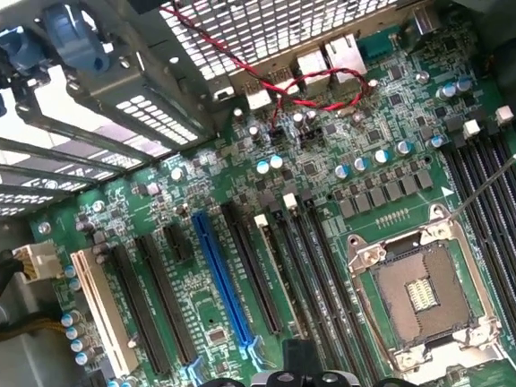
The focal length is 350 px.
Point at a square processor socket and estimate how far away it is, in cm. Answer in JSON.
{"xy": [417, 282], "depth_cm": 22.6}
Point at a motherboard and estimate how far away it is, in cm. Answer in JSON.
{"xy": [315, 226], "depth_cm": 22.4}
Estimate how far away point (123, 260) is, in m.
0.231
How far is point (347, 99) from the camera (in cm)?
22.8
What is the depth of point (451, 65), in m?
0.223
